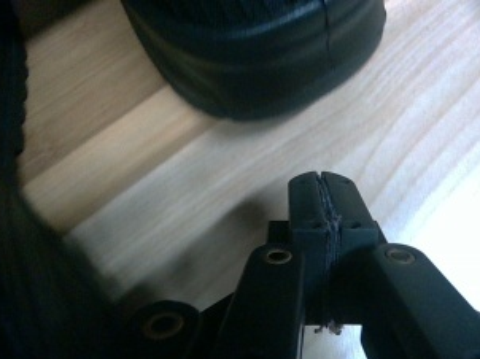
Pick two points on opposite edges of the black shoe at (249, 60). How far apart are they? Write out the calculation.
Physical size ≈ 7.4 cm
Edges: (153, 60), (364, 60)
Apparent size = 364 - 153 = 211 px
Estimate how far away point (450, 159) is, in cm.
13.4
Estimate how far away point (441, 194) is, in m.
0.131
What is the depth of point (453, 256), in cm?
12.5
